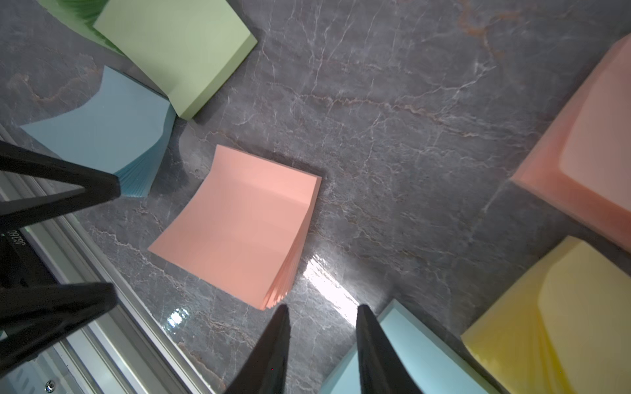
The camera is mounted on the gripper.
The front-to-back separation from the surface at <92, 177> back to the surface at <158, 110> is 0.039 m.
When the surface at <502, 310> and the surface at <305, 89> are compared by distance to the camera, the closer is the surface at <502, 310>.
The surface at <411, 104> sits 0.134 m from the camera.
